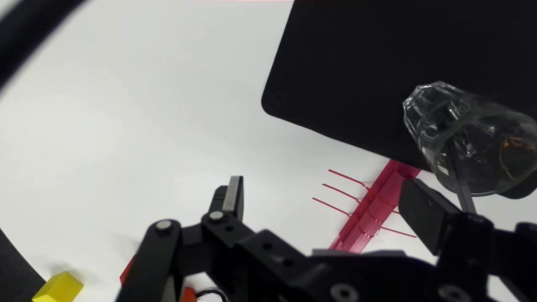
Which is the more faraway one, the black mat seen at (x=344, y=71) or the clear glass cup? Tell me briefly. The black mat, I'd say.
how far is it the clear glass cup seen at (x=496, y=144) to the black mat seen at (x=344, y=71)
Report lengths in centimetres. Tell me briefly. I'd say 15.9 cm.
